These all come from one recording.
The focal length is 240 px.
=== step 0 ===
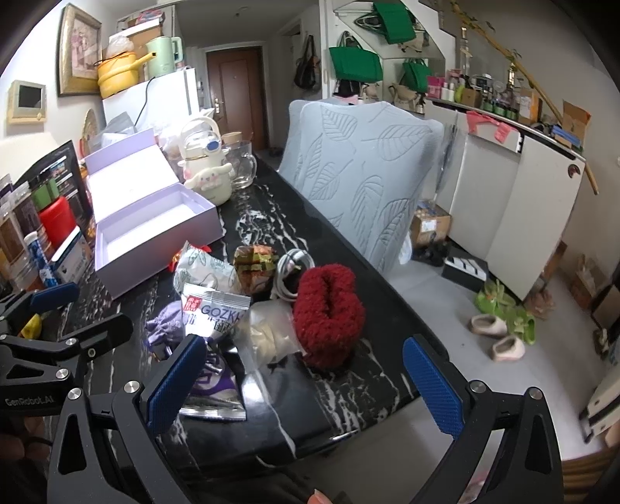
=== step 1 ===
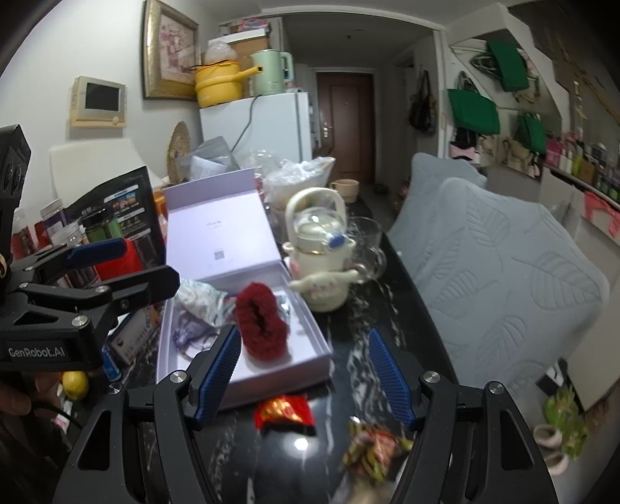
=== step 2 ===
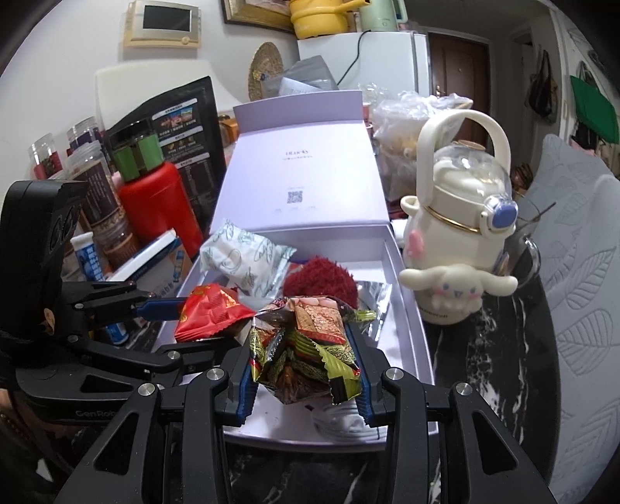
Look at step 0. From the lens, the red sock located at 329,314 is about twenty-one centimetres away.
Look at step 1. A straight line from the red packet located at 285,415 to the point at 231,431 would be eight centimetres long.
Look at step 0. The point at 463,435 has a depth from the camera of four centimetres.
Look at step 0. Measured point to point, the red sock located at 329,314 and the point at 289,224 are twenty-four centimetres apart.
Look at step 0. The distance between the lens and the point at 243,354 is twenty-one centimetres.
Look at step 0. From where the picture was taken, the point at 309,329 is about nineteen centimetres away.
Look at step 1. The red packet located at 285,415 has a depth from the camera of twenty-two centimetres.
